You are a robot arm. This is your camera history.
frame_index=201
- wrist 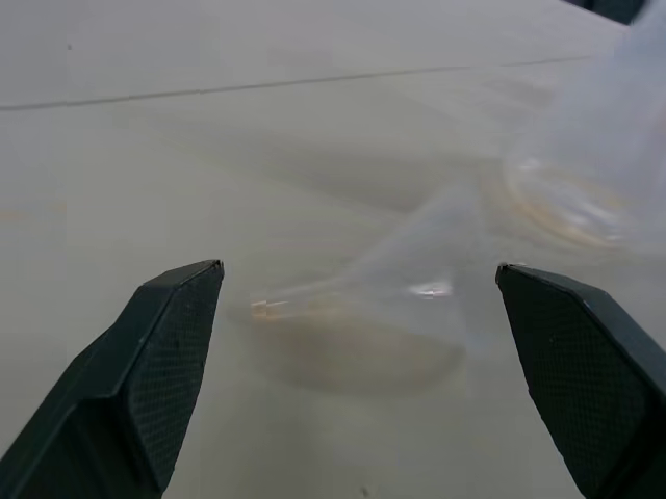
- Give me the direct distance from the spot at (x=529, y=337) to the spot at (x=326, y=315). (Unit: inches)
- The spot at (x=529, y=337) and the spot at (x=326, y=315) are 3.0in apart.
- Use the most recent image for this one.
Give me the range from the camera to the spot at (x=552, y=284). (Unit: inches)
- The estimated depth of the spot at (x=552, y=284) from the camera is 3.1in.
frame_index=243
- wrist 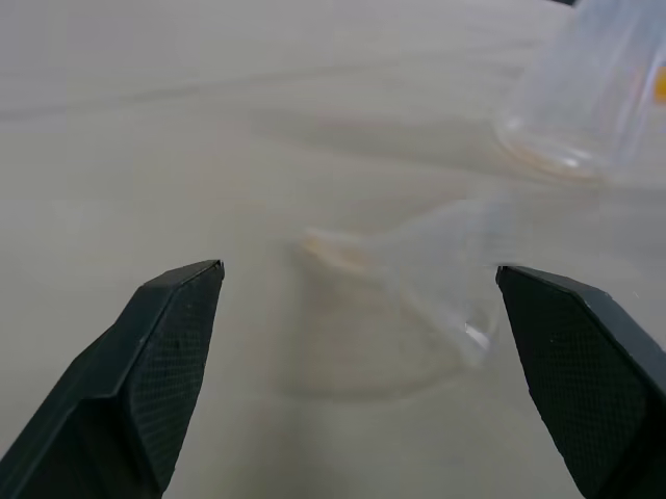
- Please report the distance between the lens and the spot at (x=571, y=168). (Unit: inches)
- Looking through the camera, the spot at (x=571, y=168) is about 8.7in away.
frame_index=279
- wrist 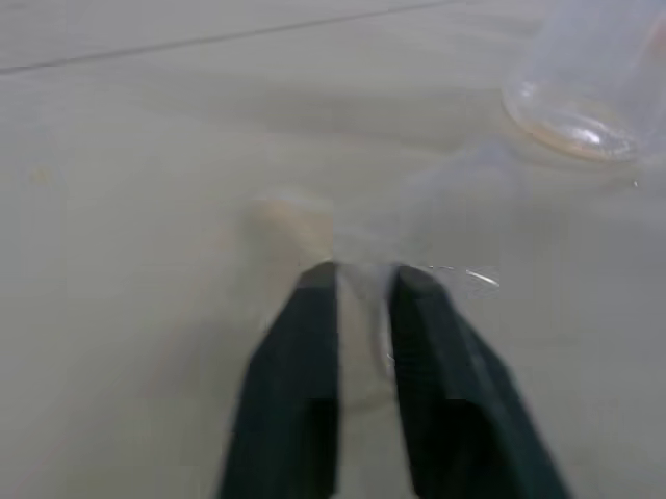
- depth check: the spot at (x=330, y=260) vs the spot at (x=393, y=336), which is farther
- When the spot at (x=330, y=260) and the spot at (x=393, y=336) are compared by camera distance, the farther is the spot at (x=330, y=260).
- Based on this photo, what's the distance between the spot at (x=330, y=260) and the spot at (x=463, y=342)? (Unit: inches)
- The distance from the spot at (x=330, y=260) to the spot at (x=463, y=342) is 2.0in.
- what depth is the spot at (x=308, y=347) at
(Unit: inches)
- The camera is separated from the spot at (x=308, y=347) by 2.6in.
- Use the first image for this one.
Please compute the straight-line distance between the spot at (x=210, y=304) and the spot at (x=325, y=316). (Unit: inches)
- As the crow flies, the spot at (x=210, y=304) to the spot at (x=325, y=316) is 2.4in.
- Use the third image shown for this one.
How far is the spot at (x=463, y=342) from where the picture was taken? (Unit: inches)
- The range from the camera to the spot at (x=463, y=342) is 2.7in.
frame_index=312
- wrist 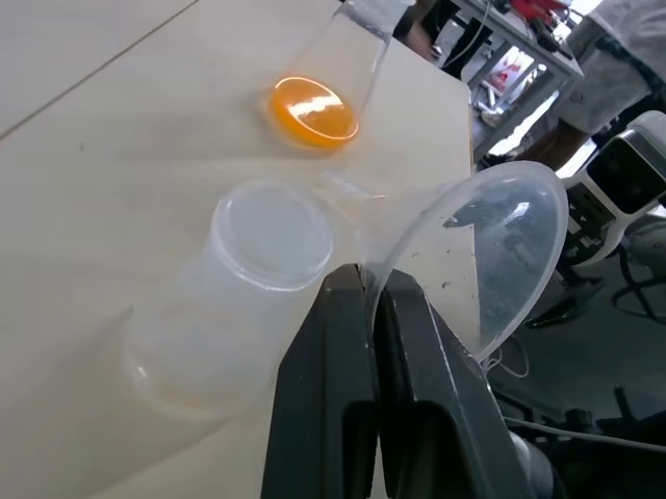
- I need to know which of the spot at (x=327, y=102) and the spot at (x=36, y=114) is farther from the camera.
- Comparing how far the spot at (x=327, y=102) and the spot at (x=36, y=114) are from the camera, the farther is the spot at (x=327, y=102).
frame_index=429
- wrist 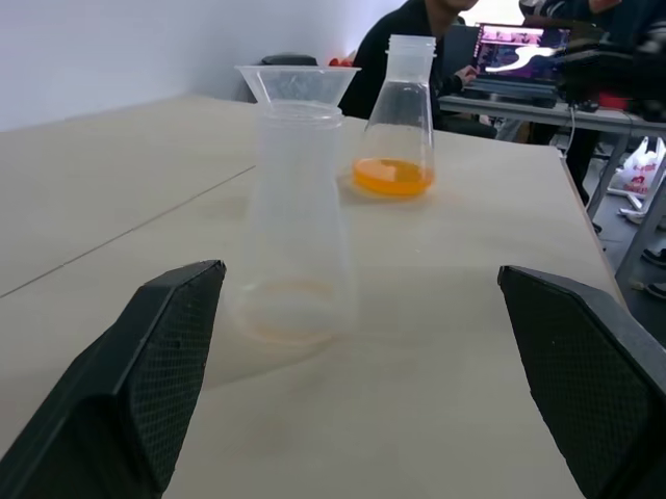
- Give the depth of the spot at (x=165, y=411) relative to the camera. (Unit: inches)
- From where the picture was taken, the spot at (x=165, y=411) is about 2.7in away.
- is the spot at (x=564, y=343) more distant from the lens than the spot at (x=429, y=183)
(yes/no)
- No.
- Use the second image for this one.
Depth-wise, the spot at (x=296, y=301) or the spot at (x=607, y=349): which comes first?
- Of the two, the spot at (x=296, y=301) and the spot at (x=607, y=349), the one nearest the camera is the spot at (x=607, y=349).
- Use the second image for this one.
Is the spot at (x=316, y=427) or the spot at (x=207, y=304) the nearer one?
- When the spot at (x=316, y=427) and the spot at (x=207, y=304) are compared by distance to the camera, the closer is the spot at (x=207, y=304).
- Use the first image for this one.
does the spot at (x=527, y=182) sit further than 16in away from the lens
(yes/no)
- No.
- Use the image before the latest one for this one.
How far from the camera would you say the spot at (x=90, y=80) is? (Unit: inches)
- The distance from the camera to the spot at (x=90, y=80) is 11.9in.
